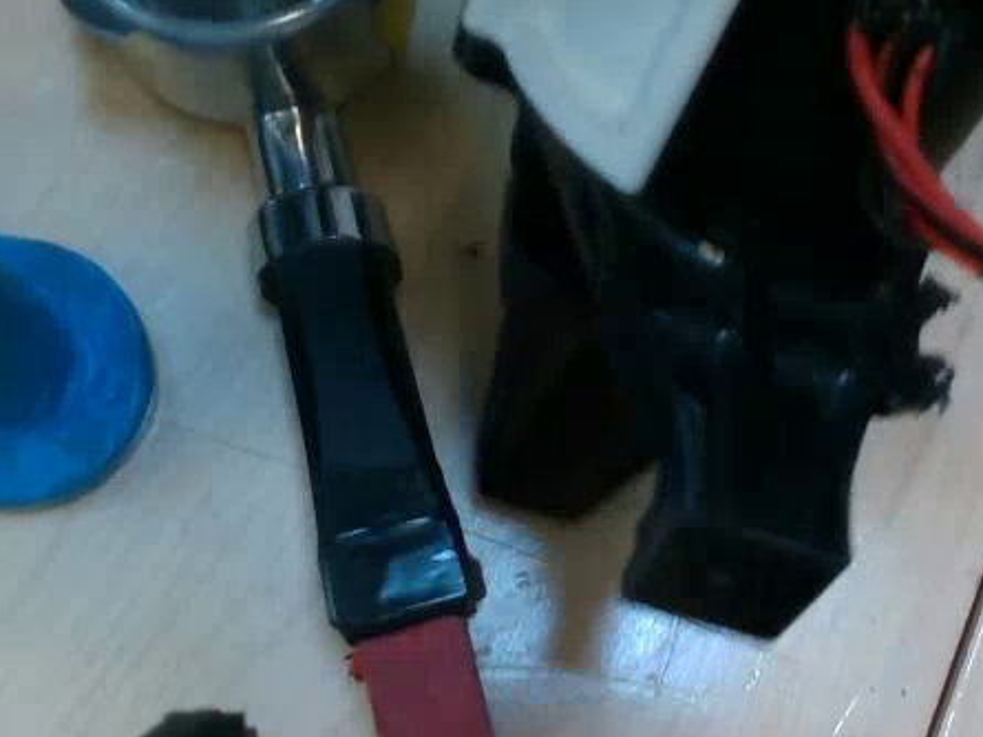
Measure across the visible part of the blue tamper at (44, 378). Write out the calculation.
Physical span: about 4.9 cm
Edge pixels: (44, 241), (44, 506)
Apparent span = 506 - 241 = 265 px
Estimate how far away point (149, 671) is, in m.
0.250
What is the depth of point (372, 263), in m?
0.245
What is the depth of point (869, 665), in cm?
26.9
